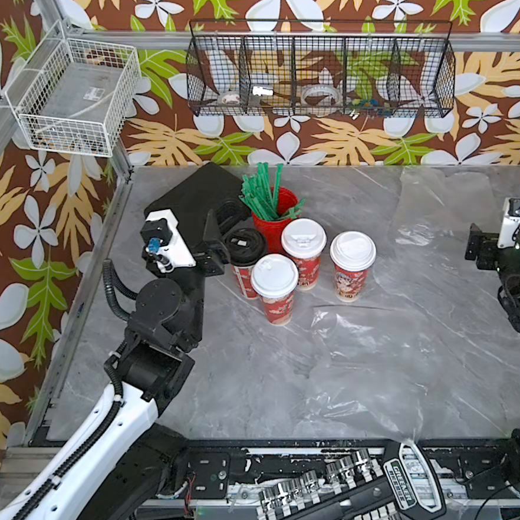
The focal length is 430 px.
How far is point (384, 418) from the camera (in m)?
0.764
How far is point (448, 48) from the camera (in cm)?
91.8
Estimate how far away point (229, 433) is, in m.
0.802
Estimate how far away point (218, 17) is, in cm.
92.2
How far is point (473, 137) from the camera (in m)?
1.191
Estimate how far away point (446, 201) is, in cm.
110.0
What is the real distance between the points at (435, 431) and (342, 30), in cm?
83.3
